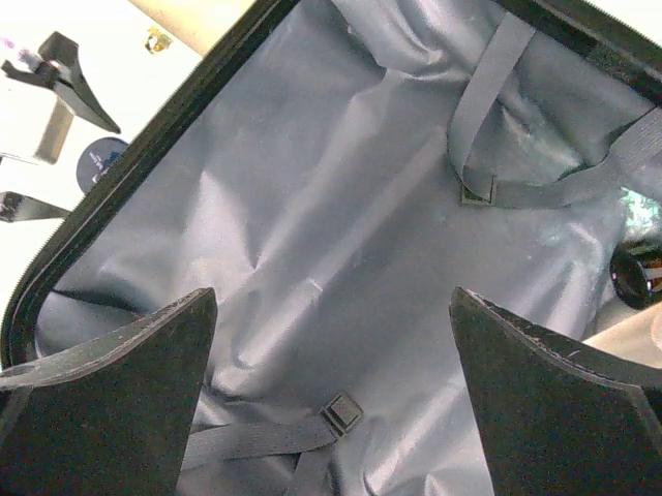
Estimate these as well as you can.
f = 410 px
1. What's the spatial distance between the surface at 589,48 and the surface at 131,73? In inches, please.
16.1 inches
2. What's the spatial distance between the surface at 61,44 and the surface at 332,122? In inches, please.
7.9 inches
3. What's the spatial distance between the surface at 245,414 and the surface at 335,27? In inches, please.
12.3 inches
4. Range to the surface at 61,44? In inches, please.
10.3 inches
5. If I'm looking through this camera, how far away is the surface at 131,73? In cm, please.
41.6 centimetres
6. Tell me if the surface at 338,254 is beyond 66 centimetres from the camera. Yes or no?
no
